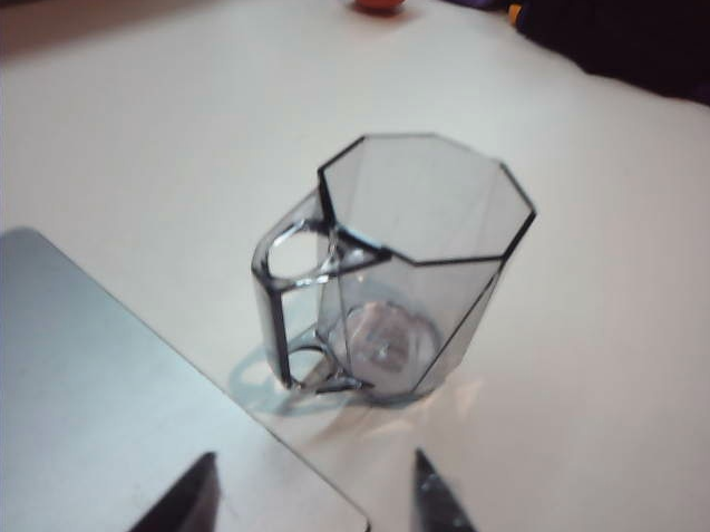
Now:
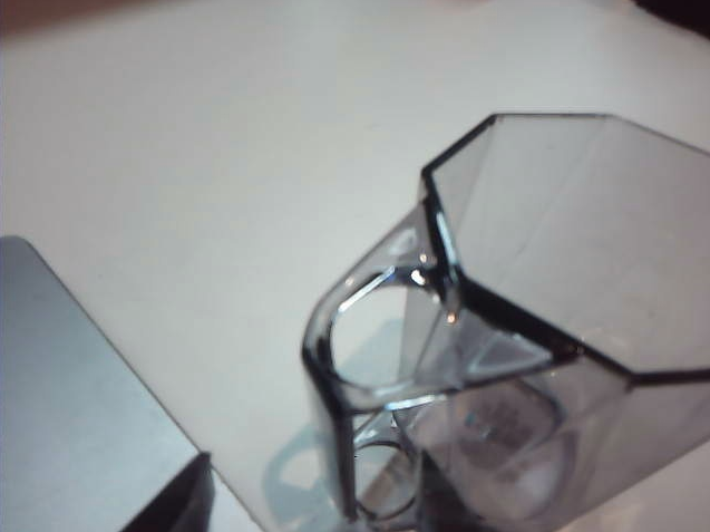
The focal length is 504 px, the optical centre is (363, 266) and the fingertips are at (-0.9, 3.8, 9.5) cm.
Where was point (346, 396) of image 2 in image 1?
[276, 284]
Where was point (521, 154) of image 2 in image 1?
[383, 158]
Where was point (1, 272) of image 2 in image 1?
[17, 255]
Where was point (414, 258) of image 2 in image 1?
[313, 215]
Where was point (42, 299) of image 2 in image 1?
[58, 273]
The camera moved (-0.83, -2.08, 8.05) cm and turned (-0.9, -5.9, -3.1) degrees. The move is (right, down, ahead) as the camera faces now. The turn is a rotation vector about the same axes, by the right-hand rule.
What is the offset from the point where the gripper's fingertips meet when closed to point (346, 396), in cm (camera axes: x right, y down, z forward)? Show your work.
Match in image 1: (276, 284)
Lens distortion: small
With the camera's turn undone = (276, 284) rotated by (0.9, 5.9, 3.1) degrees = (328, 273)
Disparity in y = 273 - 396 = -123 px
Pixels from centre = 273 - 266 = 7 px
Depth = (focal length * move down - pixels from centre * move ahead) / disparity = (504 * (-2.08) - 7 * 8.05) / (-123) = (-1048.32 - 56.35) / (-123) = -1104.67 / (-123) = 9.0 cm
Right of the camera = (x - centre x) * depth / focal length = (346 - 363) * 9.0 / 504 = -0.3 cm
Down from the camera = (y - centre y) * depth / focal length = (396 - 266) * 9.0 / 504 = 2.3 cm
From the fingertips = (right, down, depth) - fingertips = (-0.3, 2.3, 9.0) - (-0.9, 3.8, 9.5) = (0.6, -1.5, -0.5) cm
Between the fingers? maybe
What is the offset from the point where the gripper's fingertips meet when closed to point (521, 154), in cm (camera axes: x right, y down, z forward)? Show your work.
Match in image 1: (383, 158)
Lens distortion: small
With the camera's turn undone = (383, 158) rotated by (0.9, 5.9, 3.1) degrees = (442, 151)
Disparity in x = 442 - 521 = -79 px
Pixels from centre = 442 - 363 = 79 px
Depth = (focal length * move right - pixels from centre * move ahead) / disparity = (504 * (-0.83) - 79 * 8.05) / (-79) = (-418.32 - 635.95) / (-79) = -1054.27 / (-79) = 13.3 cm
Right of the camera = (x - centre x) * depth / focal length = (521 - 363) * 13.3 / 504 = 4.2 cm
Down from the camera = (y - centre y) * depth / focal length = (154 - 266) * 13.3 / 504 = -3.0 cm
From the fingertips = (right, down, depth) - fingertips = (4.2, -3.0, 13.3) - (-0.9, 3.8, 9.5) = (5.1, -6.8, 3.8) cm
Between the fingers? no
